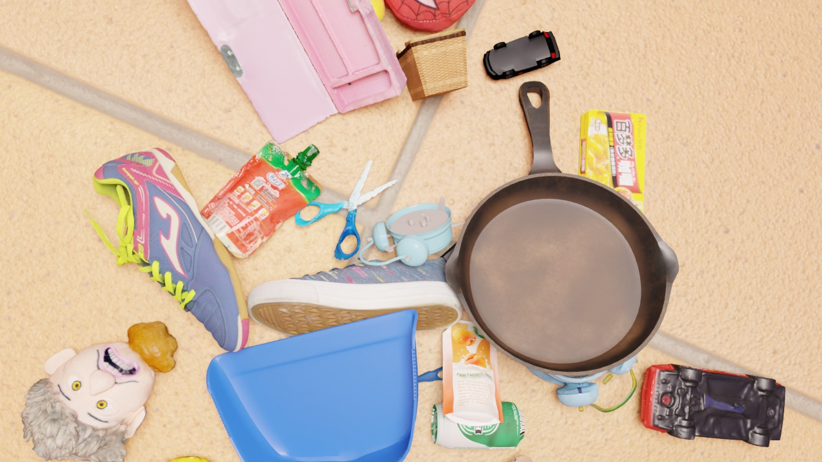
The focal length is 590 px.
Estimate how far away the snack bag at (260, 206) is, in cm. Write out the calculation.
Edges: (216, 236), (317, 148)
Real size ≈ 15.3 cm
Apparent size = √((317 − 216)² + (236 − 148)²) = 134 px
Distance = focal length × real size / apparent size = 590 × 15.3 / 134 = 67.4 cm
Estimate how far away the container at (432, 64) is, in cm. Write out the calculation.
Edges: (399, 64), (466, 47)
Real size ≈ 7.8 cm
Apparent size = √((466 − 399)² + (64 − 47)²) = 69 px
Distance = focal length × real size / apparent size = 590 × 7.8 / 69 = 66.7 cm
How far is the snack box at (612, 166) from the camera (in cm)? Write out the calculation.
Edges: (639, 114), (640, 210)
Real size ≈ 11.8 cm
Apparent size = √((640 − 639)² + (210 − 114)²) = 96 px
Distance = focal length × real size / apparent size = 590 × 11.8 / 96 = 72.5 cm
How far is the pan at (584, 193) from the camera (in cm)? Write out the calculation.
Edges: (518, 89), (671, 288)
Real size ≈ 28.6 cm
Apparent size = √((671 − 518)² + (288 − 89)²) = 251 px
Distance = focal length × real size / apparent size = 590 × 28.6 / 251 = 67.2 cm
